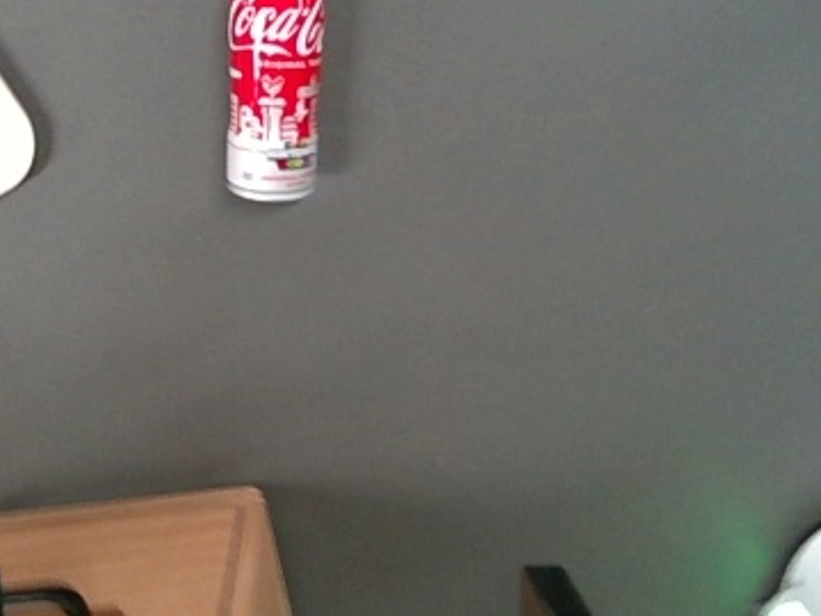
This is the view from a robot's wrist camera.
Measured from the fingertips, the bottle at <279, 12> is 14 in away.
